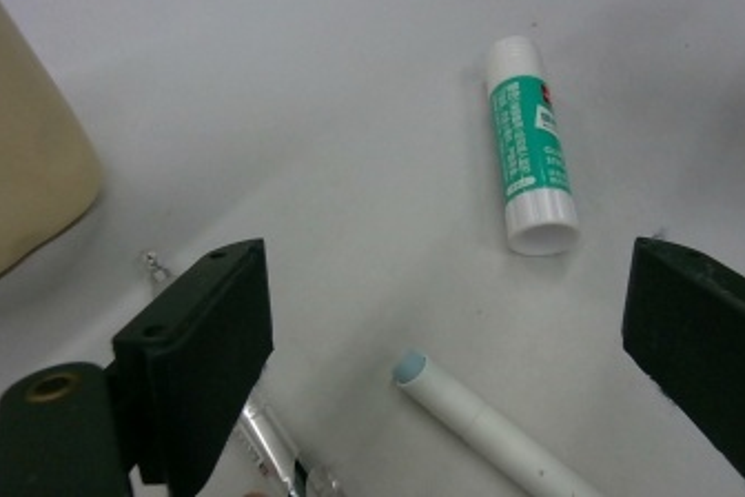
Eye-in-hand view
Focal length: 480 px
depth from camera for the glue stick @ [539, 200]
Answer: 169 mm
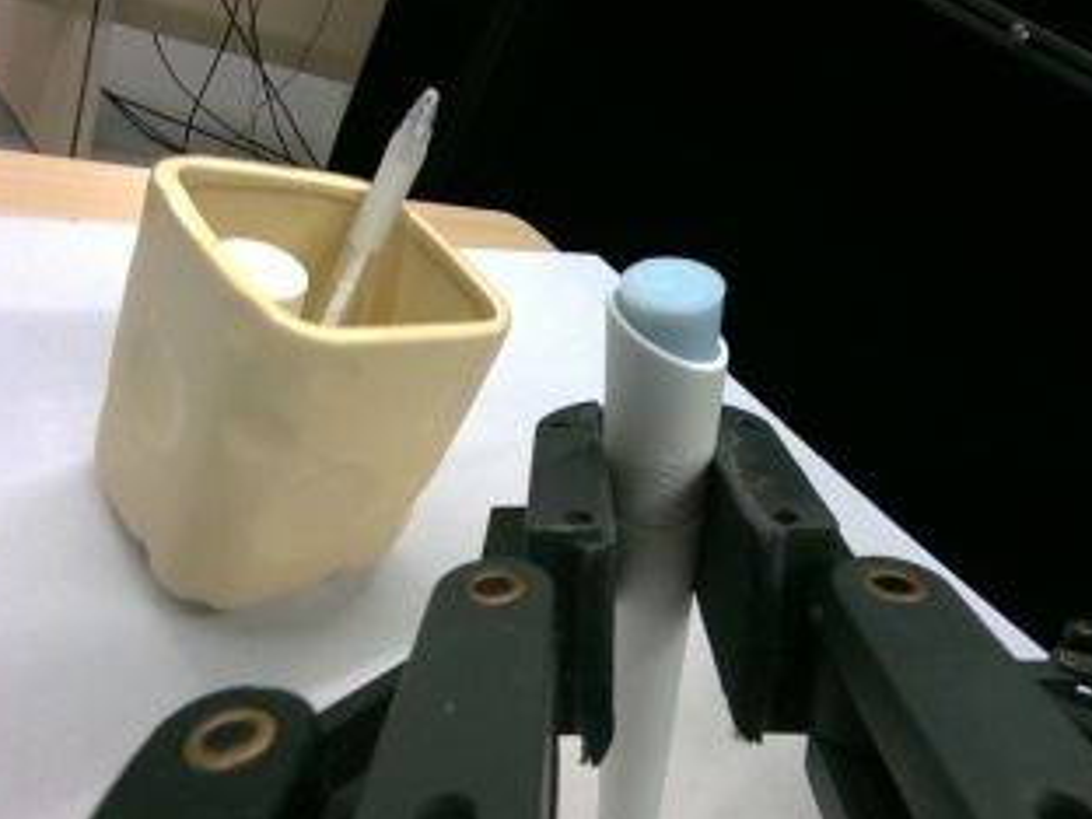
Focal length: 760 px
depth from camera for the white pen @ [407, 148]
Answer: 237 mm
